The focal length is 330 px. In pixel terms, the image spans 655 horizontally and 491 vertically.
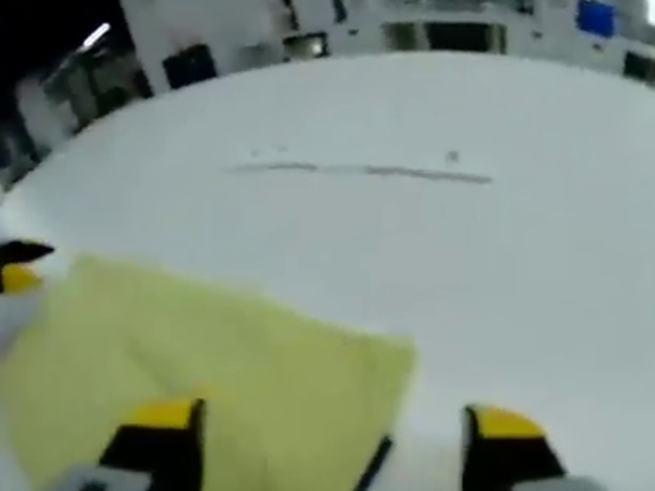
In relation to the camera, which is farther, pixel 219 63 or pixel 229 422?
pixel 219 63

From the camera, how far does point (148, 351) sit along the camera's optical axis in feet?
0.640

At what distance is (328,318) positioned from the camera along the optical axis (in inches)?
7.78

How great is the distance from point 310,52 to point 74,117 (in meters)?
3.972

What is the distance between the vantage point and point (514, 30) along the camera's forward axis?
4.813ft

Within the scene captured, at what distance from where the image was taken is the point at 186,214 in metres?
0.335

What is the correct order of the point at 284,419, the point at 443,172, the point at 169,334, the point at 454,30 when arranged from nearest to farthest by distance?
the point at 284,419
the point at 169,334
the point at 443,172
the point at 454,30

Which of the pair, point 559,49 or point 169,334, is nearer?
point 169,334

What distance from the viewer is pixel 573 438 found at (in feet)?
0.351

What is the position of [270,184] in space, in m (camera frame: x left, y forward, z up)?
(0.060, 0.339, 0.063)

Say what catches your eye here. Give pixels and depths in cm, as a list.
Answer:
- garment (202,378): 17.0 cm
- flat plate (359,170): 32.3 cm

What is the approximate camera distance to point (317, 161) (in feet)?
1.161

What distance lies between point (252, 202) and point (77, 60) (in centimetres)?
588.7

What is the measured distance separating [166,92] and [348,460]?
3.223 metres

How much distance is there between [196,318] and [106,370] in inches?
3.33

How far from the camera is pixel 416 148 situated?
13.13 inches

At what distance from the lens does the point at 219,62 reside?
7.831 ft

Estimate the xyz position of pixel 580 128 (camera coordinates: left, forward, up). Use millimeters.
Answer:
(-328, 319, 154)
